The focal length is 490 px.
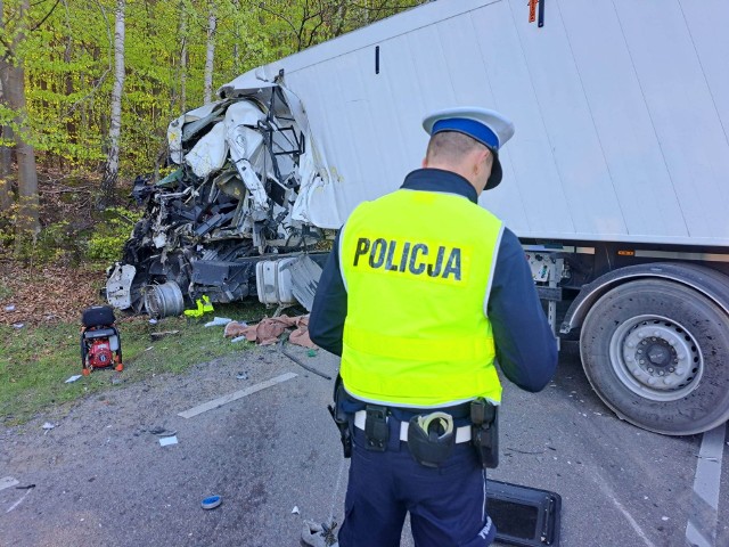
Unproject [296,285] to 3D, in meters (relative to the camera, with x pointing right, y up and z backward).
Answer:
(-0.81, -0.14, -5.84)

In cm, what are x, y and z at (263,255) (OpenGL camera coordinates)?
(-131, 23, -630)

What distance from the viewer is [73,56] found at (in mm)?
12438

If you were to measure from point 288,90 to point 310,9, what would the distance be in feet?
22.1

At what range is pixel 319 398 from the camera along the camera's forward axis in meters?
3.87

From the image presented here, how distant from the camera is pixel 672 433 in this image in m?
3.16

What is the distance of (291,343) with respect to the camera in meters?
5.14

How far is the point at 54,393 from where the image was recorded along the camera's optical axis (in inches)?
166

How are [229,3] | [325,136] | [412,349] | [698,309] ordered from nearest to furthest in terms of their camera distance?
[412,349] → [698,309] → [325,136] → [229,3]

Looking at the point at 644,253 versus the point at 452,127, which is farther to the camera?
the point at 644,253

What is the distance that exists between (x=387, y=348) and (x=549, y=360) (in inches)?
16.8

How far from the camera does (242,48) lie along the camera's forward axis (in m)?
11.0

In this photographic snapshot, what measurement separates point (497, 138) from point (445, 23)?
2.88 meters

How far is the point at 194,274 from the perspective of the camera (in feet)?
20.9

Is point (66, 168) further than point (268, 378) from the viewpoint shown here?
Yes

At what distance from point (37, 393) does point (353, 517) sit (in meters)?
3.98

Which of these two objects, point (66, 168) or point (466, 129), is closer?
point (466, 129)

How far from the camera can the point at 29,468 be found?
120 inches

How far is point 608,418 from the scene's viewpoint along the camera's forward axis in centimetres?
346

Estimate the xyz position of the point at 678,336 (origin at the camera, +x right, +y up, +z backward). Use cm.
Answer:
(201, -40, -312)

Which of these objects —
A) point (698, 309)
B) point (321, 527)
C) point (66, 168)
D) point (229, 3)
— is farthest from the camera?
point (66, 168)

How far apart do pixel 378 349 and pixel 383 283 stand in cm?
18

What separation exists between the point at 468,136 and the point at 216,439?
2.77m
